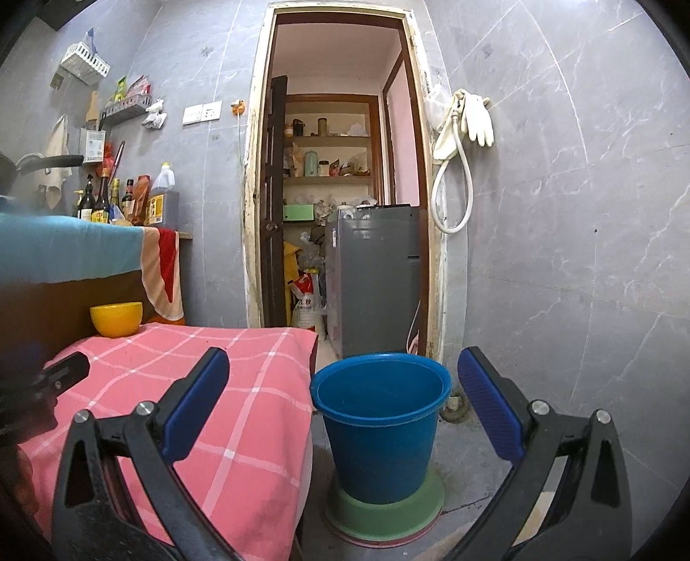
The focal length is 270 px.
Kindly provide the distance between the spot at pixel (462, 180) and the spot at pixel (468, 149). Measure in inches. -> I'd say 5.1 in.
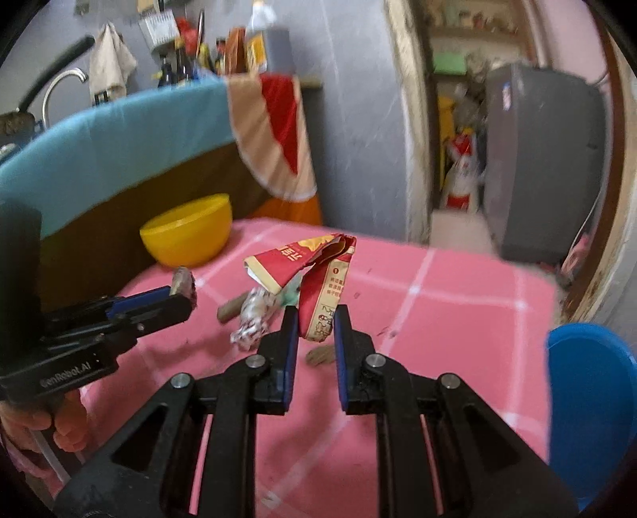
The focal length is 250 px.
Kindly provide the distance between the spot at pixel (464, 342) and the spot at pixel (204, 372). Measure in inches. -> I'd say 8.0 in.
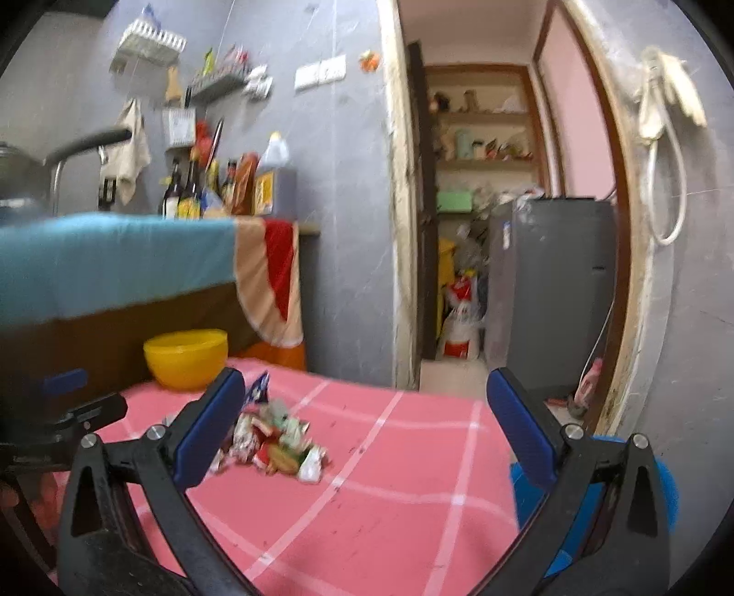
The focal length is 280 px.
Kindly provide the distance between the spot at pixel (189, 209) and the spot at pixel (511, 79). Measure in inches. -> I'd say 87.8 in.
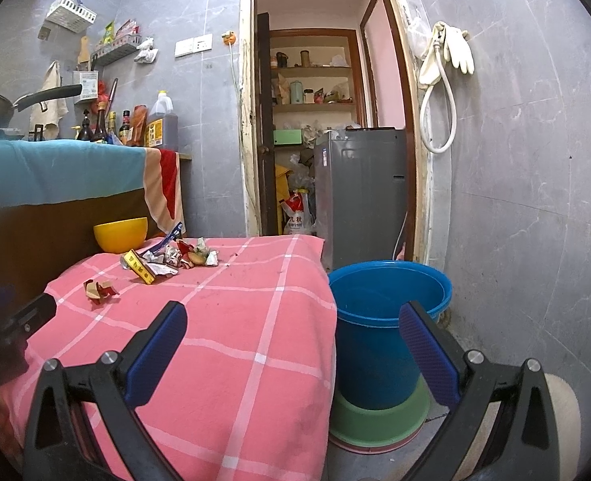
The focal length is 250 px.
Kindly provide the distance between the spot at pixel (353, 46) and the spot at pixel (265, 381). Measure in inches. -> I'd say 98.5 in.
